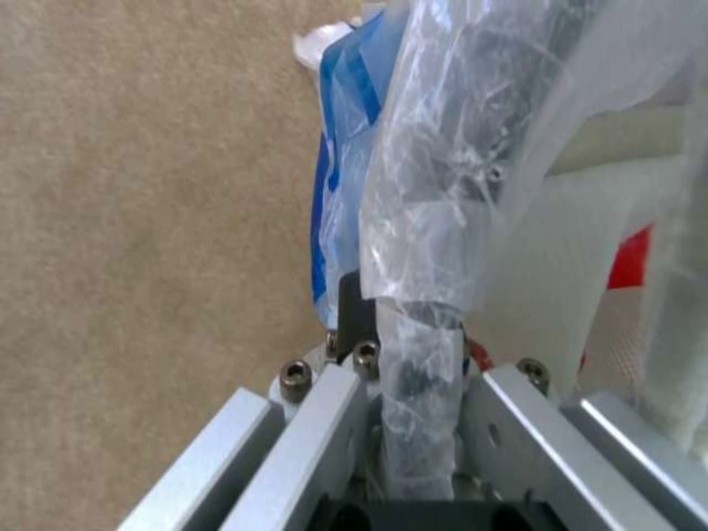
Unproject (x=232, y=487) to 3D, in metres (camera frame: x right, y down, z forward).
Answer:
(-0.023, 0.032, 0.070)

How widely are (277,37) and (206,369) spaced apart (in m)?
0.349

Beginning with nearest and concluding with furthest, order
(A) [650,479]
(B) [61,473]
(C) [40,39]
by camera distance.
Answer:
(A) [650,479] → (B) [61,473] → (C) [40,39]

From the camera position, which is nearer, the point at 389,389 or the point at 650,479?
the point at 650,479

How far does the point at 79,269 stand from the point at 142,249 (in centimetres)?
6.1

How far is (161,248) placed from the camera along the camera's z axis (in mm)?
401

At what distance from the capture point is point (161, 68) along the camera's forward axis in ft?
1.484

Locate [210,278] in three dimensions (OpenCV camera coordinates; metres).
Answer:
(-0.154, 0.009, 0.389)

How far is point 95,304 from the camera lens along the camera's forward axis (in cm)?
37.3

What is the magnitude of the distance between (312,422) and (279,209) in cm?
37.9

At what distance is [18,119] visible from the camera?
0.385 meters

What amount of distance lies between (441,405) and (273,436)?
4.2 cm

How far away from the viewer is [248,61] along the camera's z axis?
1.561 feet

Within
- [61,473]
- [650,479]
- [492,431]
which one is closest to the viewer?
[650,479]

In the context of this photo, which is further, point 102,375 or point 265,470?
point 102,375

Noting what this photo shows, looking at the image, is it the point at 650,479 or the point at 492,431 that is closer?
the point at 650,479

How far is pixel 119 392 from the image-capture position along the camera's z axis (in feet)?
1.213

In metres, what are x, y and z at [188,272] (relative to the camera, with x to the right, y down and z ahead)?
(-0.179, 0.004, 0.391)

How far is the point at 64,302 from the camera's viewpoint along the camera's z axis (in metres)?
0.363

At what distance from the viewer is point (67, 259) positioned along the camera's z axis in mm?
371

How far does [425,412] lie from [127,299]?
389mm

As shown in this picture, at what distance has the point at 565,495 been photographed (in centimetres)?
6.6

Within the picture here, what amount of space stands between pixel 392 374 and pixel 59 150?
0.462m
